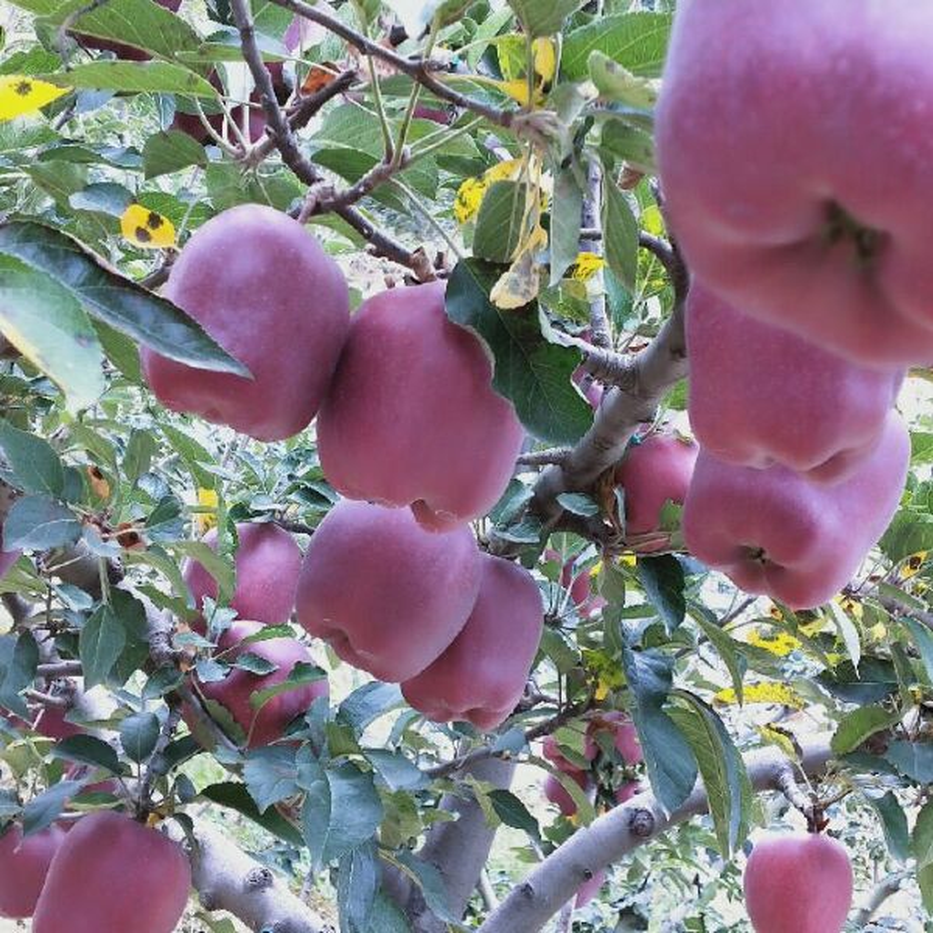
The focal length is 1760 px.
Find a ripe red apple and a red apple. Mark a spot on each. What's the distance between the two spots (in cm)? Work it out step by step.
Ripe red apple: pixel (433, 405), depth ≈ 67.8 cm
Red apple: pixel (798, 885), depth ≈ 109.8 cm
Offset in the image plane ≈ 36.0 cm
Depth offset = 109.8 − 67.8 = 42.0 cm
Distance = √(offset in the image plane² + depth offset²) = √(36.0² + 42.0²) = 55.3 cm
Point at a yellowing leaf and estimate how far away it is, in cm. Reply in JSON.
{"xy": [764, 695], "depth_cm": 107.5}
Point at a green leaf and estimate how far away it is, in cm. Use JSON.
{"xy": [521, 356], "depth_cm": 67.4}
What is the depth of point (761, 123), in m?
0.50
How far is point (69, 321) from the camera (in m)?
0.57
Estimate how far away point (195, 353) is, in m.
0.61
